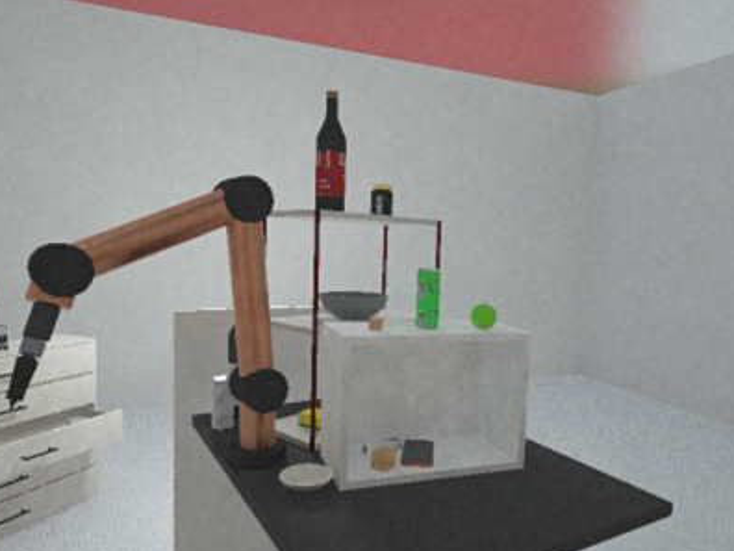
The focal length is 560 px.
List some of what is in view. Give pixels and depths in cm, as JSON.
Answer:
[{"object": "bowl", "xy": [306, 475], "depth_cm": 118.8}, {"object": "can", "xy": [427, 299], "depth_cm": 123.7}, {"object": "bottle", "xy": [330, 160], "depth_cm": 141.1}, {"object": "phone", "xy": [417, 453], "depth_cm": 126.8}]

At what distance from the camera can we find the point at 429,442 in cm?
134.1

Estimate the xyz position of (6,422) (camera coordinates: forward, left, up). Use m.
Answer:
(2.183, 1.321, -0.549)

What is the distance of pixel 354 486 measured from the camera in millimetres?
1140

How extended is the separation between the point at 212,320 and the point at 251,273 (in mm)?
697

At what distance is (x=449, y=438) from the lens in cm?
139.1

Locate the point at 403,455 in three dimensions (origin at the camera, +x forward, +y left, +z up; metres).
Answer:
(1.257, -0.084, -0.412)

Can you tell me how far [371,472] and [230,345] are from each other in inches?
23.42

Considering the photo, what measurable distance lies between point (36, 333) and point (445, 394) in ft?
2.907

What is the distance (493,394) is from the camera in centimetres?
135.5

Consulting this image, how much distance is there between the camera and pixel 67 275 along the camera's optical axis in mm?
1078

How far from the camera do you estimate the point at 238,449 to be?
126.0 cm

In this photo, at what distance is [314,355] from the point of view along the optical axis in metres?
1.326

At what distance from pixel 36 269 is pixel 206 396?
2.990 ft

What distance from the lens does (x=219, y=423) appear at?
1.486 meters
